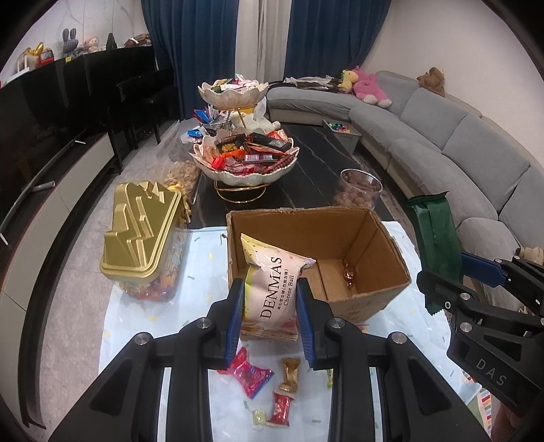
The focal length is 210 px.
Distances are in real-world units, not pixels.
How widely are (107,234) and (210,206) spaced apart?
30.6 cm

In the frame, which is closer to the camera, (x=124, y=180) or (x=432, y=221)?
(x=432, y=221)

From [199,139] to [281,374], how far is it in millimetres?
703

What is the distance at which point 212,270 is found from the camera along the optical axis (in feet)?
1.299

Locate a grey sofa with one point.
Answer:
(459,153)

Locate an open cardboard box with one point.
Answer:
[374,238]

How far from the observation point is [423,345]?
28.6 centimetres

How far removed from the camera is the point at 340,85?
180.0 centimetres

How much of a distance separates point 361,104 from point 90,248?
238.9 centimetres

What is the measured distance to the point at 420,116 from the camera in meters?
1.308

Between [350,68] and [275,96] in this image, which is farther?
[350,68]

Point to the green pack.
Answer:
(434,235)

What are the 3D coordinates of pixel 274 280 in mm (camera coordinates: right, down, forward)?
(3, 25, 104)

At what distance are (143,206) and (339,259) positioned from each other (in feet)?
1.247

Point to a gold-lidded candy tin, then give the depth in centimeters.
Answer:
(143,231), 29.1 centimeters

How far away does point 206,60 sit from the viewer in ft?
5.524

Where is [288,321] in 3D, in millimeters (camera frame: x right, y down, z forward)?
(10, 48, 103)

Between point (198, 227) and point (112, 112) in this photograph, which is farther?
point (112, 112)

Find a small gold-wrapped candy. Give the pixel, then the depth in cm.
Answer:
(349,274), 38.3 cm

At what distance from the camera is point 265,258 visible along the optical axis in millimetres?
111

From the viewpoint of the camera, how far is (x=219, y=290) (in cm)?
36.8

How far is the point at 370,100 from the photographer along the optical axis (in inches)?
65.49

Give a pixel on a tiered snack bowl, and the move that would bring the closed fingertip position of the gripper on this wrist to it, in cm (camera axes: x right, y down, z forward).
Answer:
(245, 160), offset (-5.7, -20.2, 34.1)
